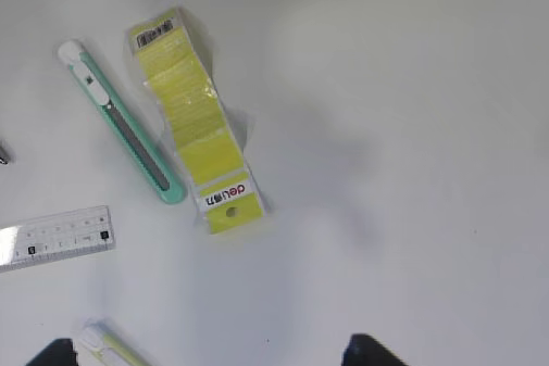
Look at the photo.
As viewed by the camera, the gripper fingers sit, relative to the teal knife at pixel (159, 174), on the right.
In image coordinates, the gripper lies on the following side of the ruler at pixel (79, 232): right.
To be horizontally centred in the photo, the long yellow utility knife at pixel (96, 341) would need to move right.
